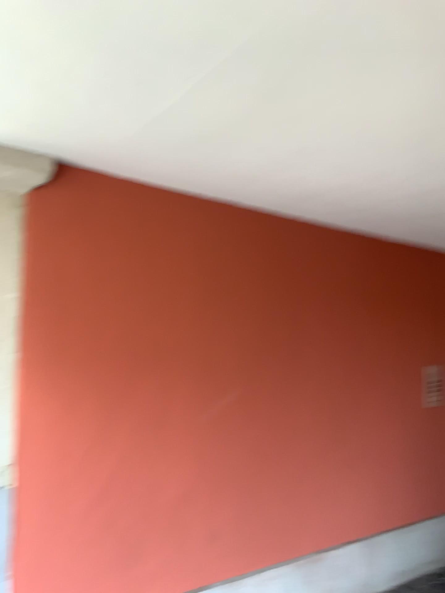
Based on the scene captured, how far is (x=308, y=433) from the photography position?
2.67 meters

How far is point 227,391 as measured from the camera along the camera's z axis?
2393mm

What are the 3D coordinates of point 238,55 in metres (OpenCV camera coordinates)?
(0.04, -0.59, 1.23)

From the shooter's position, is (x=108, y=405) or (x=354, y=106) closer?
(x=354, y=106)

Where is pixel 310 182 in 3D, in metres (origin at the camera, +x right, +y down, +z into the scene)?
(0.37, -0.48, 2.13)

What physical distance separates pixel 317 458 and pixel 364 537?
59 cm

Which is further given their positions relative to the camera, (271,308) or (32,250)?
(271,308)

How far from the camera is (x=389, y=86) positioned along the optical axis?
136 centimetres

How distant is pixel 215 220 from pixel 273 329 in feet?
2.09

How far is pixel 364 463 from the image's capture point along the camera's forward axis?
9.48 feet

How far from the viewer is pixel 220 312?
2393 millimetres

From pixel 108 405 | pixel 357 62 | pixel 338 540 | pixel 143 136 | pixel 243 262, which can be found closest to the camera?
pixel 357 62

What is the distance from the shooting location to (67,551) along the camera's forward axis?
1913mm

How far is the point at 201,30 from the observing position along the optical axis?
113cm

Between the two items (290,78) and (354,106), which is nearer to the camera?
(290,78)

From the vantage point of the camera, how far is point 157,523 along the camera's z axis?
2143 millimetres

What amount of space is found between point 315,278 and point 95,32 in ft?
6.16

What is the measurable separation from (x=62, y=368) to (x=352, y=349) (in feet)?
5.51

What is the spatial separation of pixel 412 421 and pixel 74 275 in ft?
7.64

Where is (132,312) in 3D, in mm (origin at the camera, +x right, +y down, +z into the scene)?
(-393, 77, 2139)

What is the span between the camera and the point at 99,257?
2.07m

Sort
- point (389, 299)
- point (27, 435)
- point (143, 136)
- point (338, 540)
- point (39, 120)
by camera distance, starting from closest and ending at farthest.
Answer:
point (39, 120) → point (143, 136) → point (27, 435) → point (338, 540) → point (389, 299)

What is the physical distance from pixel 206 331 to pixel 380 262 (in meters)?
1.33
